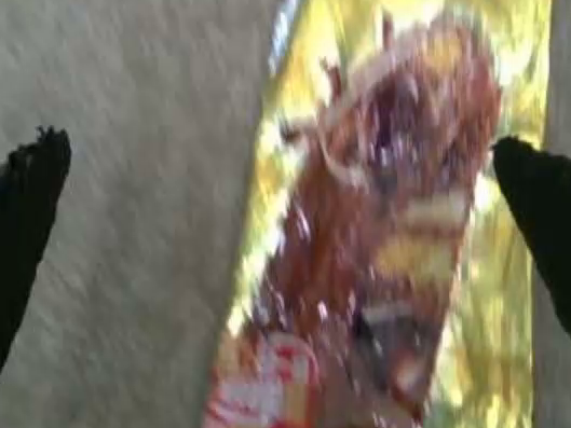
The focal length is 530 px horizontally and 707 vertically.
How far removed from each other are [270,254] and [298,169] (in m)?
0.020

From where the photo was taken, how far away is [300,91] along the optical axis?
157 mm

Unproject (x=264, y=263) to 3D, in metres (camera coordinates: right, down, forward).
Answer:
(-0.006, 0.010, 0.149)

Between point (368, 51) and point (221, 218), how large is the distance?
2.26 inches

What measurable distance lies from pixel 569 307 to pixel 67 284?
0.118 metres

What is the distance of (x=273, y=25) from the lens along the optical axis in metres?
0.162

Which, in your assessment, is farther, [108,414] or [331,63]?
[331,63]

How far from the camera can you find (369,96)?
0.155 metres

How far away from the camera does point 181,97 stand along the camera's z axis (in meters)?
0.154

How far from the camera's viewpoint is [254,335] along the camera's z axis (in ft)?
0.477

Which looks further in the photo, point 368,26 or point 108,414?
point 368,26

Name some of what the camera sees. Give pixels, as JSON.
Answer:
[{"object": "brown-gold snack wrapper", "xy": [392, 196]}]

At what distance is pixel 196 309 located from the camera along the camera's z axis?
145 millimetres

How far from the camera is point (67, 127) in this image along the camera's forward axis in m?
0.149

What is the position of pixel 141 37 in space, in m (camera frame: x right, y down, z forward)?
(-0.044, -0.041, 0.156)

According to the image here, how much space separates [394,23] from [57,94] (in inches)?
4.04

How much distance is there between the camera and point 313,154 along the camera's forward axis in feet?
0.503
